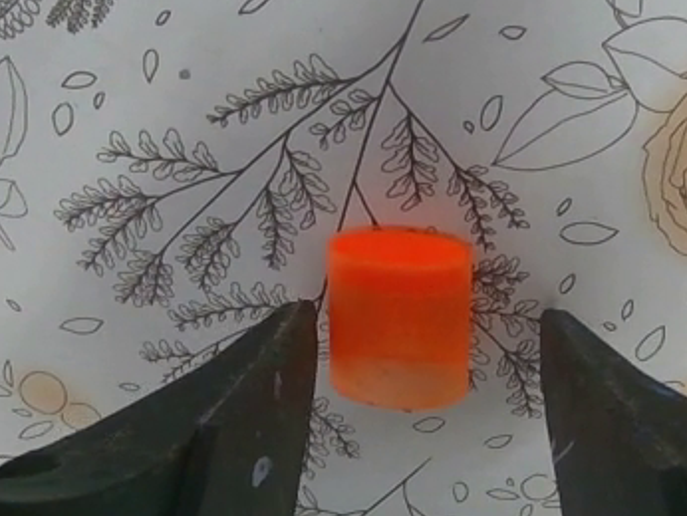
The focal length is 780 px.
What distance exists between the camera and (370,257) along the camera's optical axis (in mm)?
136

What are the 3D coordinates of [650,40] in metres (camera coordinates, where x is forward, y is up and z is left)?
(0.117, 0.034, -0.048)

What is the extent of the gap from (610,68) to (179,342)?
0.338ft

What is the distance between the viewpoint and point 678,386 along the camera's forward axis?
149 mm

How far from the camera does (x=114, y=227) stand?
15.8 cm

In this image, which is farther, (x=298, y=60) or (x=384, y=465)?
(x=384, y=465)

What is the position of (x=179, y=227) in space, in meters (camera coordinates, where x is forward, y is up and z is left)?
(0.154, 0.006, 0.031)

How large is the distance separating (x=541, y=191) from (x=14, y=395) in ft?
0.42

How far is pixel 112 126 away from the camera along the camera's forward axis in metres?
0.15

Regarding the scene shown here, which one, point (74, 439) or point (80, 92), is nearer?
point (74, 439)

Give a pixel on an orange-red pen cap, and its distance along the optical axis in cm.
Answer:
[400,318], 13.8 cm

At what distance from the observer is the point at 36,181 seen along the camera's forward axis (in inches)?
6.13

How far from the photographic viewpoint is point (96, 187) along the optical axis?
0.15 metres

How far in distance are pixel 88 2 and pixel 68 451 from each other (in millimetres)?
83

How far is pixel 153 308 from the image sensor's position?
166mm

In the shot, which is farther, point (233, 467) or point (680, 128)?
point (680, 128)

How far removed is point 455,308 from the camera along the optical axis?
0.451 ft

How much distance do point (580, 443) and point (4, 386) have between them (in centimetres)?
13.7
